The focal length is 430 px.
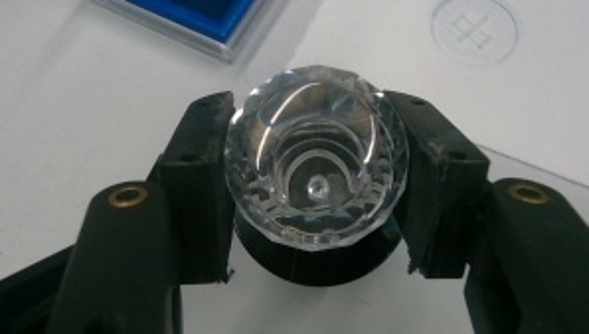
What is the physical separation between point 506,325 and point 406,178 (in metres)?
0.036

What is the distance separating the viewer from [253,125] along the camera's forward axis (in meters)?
0.101

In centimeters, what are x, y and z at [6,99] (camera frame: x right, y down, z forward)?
(-13.6, -3.2, 19.8)

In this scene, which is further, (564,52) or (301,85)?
(564,52)

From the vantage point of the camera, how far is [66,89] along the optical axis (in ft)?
0.651

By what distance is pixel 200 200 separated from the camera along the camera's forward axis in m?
0.083

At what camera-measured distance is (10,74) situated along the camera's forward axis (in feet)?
0.665

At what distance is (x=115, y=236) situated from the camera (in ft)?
0.224

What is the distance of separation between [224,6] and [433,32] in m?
0.097

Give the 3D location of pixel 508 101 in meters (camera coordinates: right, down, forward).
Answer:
(0.093, -0.028, 0.187)

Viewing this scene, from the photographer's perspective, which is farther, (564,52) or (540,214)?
(564,52)

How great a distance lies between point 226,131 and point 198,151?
15 millimetres

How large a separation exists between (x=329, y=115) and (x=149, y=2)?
135 mm

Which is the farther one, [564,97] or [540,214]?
[564,97]

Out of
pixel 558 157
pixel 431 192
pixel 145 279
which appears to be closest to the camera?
pixel 145 279

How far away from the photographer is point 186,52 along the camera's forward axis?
20.2 cm

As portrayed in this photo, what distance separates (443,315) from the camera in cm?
16.2

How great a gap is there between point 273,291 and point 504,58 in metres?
0.144

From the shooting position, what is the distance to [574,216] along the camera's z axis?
73 millimetres

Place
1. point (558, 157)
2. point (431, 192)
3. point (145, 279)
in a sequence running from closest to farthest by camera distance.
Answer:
1. point (145, 279)
2. point (431, 192)
3. point (558, 157)

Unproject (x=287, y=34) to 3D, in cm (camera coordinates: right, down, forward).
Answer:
(-0.3, -6.3, 20.2)

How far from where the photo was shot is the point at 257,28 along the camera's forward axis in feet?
0.668

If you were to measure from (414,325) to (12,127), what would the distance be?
19.3cm
